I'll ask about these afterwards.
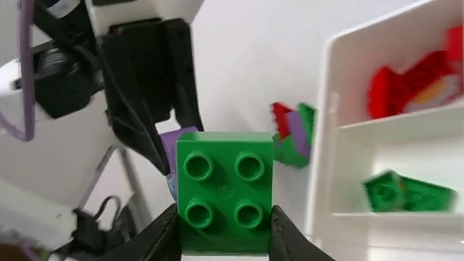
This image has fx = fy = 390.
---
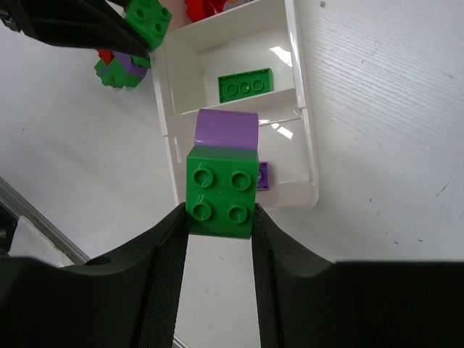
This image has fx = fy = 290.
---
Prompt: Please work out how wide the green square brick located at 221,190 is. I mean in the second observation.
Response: 0.031 meters

